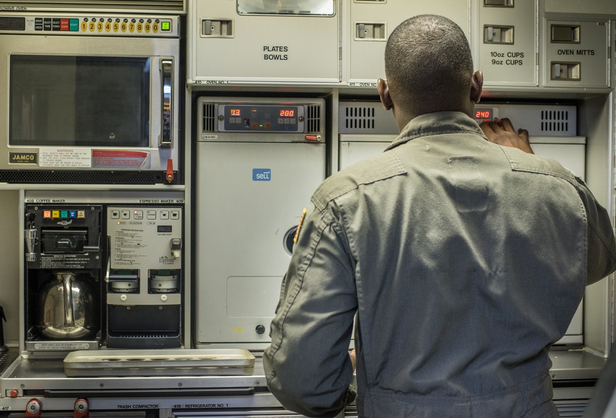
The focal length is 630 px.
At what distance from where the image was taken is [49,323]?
2615 millimetres

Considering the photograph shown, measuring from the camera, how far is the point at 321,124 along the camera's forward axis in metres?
2.66

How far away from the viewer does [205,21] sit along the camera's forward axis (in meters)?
2.54

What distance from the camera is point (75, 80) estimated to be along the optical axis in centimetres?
258

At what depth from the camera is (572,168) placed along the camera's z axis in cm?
285

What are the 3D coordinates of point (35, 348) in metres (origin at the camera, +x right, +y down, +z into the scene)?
(-1.10, 0.57, 2.57)

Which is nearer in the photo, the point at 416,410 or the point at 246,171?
the point at 416,410

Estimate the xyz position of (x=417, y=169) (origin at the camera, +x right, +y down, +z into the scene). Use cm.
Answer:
(22, -8, 126)

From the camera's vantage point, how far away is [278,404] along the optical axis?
2.40 meters

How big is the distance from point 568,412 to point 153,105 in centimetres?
209

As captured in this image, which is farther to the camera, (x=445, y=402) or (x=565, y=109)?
(x=565, y=109)

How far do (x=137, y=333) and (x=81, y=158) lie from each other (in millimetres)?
756

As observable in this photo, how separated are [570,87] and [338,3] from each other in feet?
3.40

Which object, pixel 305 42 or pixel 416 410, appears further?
pixel 305 42

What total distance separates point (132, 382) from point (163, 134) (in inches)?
38.5

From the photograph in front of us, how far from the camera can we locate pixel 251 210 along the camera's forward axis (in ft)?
8.71

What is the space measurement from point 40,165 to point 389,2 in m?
1.56

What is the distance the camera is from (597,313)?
2770 millimetres

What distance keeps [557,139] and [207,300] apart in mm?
1693

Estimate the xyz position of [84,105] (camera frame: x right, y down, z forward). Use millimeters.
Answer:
(-913, -422, 2588)

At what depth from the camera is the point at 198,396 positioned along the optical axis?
2.38 meters
